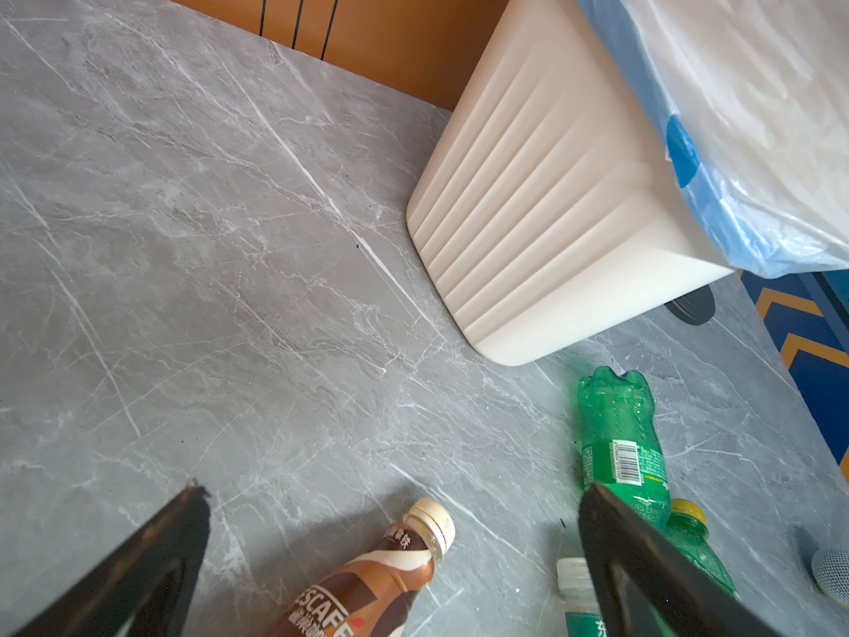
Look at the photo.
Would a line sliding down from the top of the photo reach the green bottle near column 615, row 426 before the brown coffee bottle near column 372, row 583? yes
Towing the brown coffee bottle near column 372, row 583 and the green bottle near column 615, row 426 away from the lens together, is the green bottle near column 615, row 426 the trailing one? no
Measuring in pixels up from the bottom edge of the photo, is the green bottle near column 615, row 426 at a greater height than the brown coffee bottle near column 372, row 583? yes
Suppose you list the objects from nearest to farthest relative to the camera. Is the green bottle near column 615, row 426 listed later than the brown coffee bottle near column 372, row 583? yes
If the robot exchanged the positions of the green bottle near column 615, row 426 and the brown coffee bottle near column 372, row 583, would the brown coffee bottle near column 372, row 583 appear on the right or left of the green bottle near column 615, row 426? right
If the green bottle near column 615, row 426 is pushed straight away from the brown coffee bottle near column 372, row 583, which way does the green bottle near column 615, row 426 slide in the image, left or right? right
